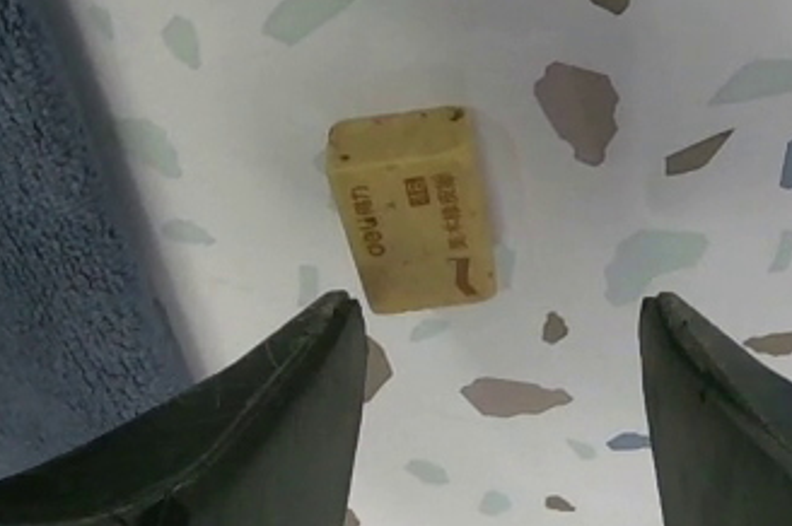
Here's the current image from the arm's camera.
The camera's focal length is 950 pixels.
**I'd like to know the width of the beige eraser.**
My estimate is 0.9in.

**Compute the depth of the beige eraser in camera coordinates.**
That's 5.6in.

